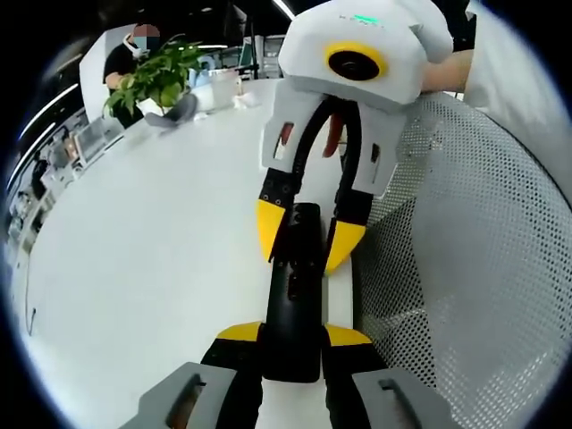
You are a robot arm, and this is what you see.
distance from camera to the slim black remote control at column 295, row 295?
13 centimeters
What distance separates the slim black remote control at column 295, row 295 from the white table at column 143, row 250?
18 centimeters
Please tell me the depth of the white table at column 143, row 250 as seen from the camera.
16 centimeters
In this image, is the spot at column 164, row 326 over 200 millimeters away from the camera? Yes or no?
no
